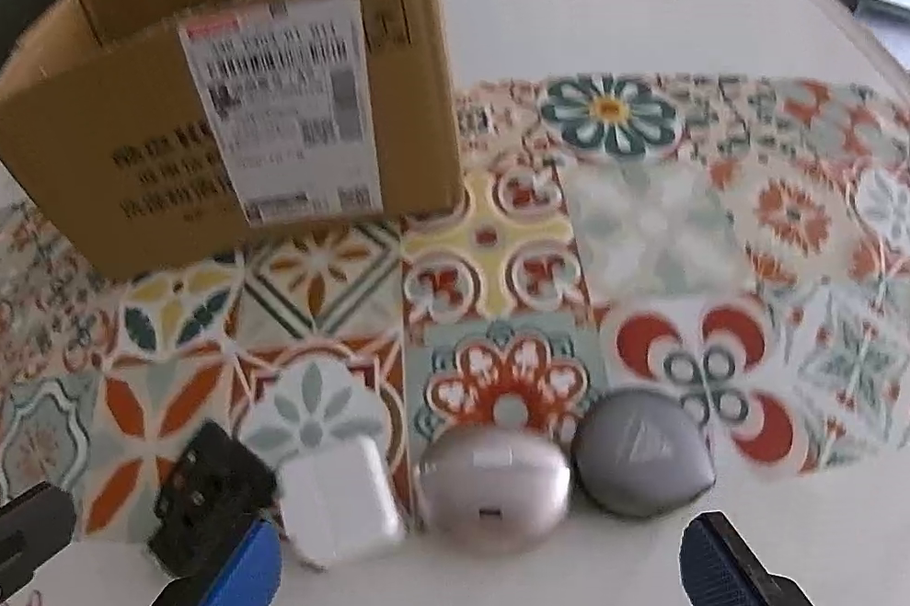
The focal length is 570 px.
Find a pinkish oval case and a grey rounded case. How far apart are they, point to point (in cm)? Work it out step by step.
Pinkish oval case: at (496, 486), depth ≈ 20.8 cm
Grey rounded case: at (637, 465), depth ≈ 21.0 cm
Difference in the image plane ≈ 5.4 cm
Depth difference = 21.0 - 20.8 = 0.2 cm
Straight-line distance = sqrt(difference in the image plane^2 + depth difference^2) = sqrt(5.4^2 + 0.2^2) = 5.4 cm
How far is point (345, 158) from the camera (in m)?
0.256
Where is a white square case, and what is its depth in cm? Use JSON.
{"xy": [339, 500], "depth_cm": 21.0}
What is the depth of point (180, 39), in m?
0.178
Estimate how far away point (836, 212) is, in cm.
29.4
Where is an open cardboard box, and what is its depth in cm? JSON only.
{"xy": [251, 101], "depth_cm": 21.5}
